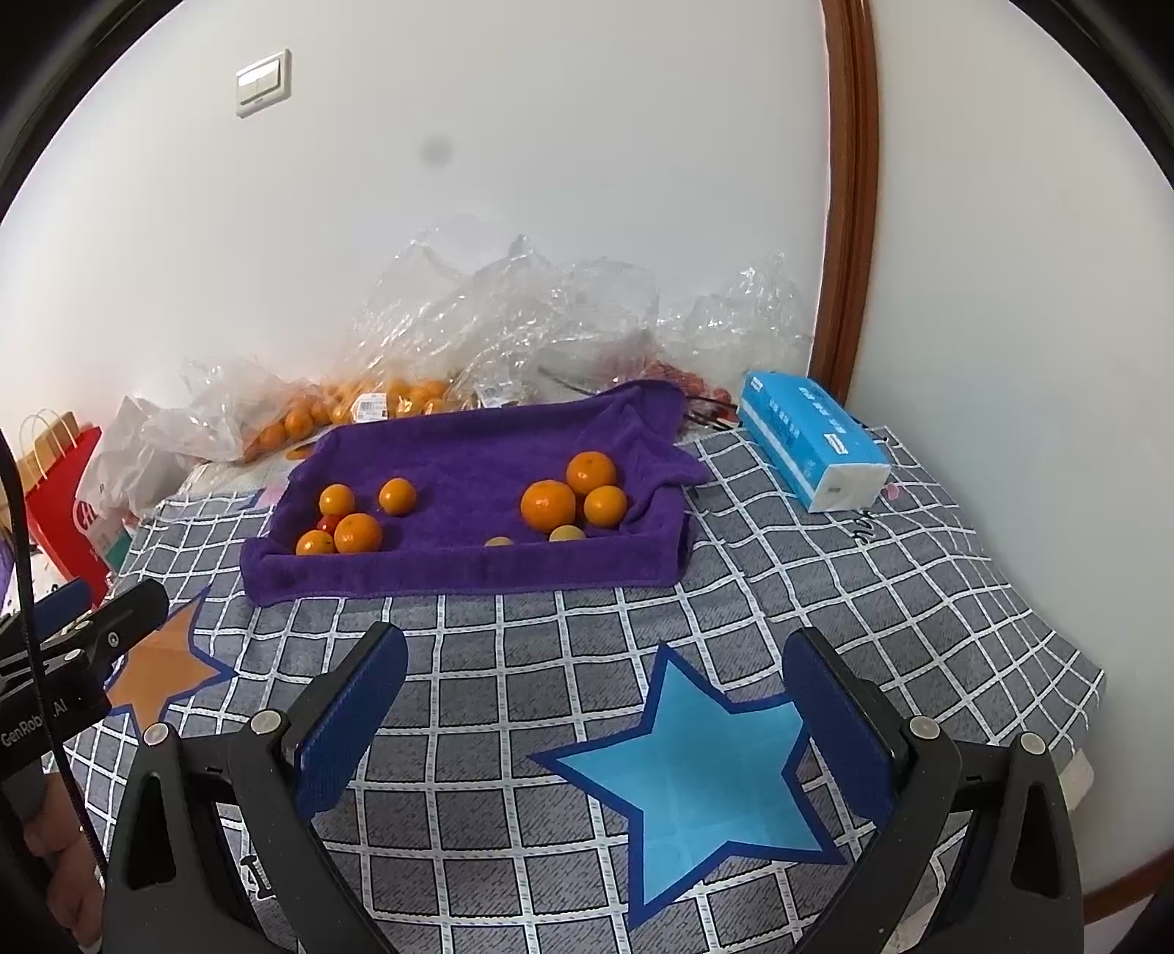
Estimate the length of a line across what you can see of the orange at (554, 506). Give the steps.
True size ≈ 4.2 cm
Endpoints: (520, 506), (575, 506)
Apparent size = 575 - 520 = 55 px
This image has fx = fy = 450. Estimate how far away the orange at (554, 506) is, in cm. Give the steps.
Depth = focal length · true size / apparent size = 450 · 4.2 / 55 = 34.4 cm
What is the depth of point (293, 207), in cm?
39.6
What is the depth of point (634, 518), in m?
0.351
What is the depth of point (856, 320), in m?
0.550
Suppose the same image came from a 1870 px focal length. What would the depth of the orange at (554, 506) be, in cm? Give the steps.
Depth = focal length · true size / apparent size = 1870 · 4.2 / 55 = 142.8 cm
